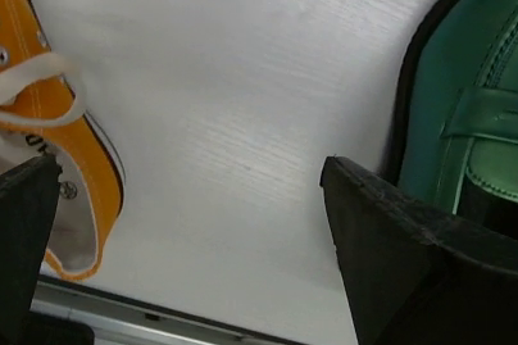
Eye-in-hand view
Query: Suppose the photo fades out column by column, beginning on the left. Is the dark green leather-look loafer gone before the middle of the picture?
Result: No.
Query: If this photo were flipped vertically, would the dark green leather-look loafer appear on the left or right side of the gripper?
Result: Right.
